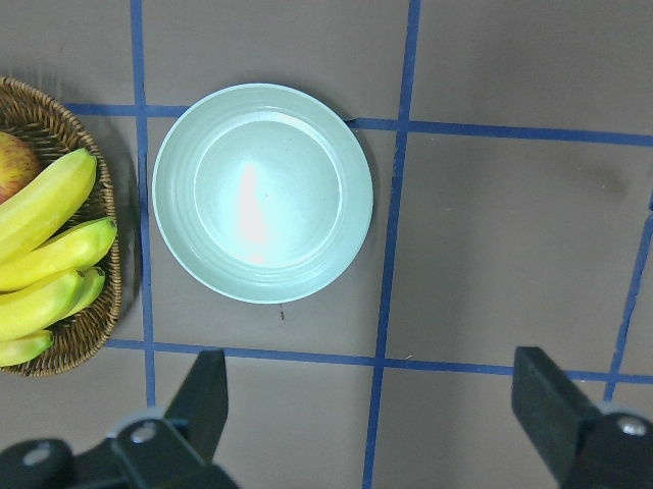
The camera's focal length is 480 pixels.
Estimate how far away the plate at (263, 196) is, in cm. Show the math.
True size ≈ 19.7 cm
Edges: (152, 193), (372, 193)
Apparent size = 372 − 152 = 220 px
Distance = focal length × true size / apparent size = 480 × 19.7 / 220 = 43.0 cm
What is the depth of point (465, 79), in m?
0.418
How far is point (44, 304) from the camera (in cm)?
39.9
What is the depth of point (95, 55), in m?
0.422
